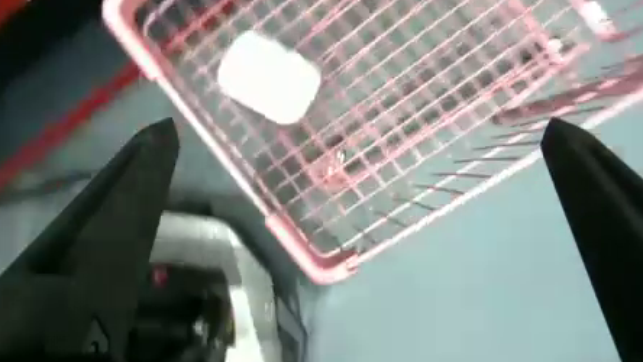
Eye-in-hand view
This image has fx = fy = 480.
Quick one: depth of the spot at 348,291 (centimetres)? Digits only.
103.9
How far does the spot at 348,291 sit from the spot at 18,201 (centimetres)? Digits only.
81.2
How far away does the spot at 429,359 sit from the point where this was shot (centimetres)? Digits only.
105.1
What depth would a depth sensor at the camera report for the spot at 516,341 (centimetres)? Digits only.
103.9
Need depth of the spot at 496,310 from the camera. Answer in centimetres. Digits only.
103.1
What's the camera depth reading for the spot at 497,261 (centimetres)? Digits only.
101.6
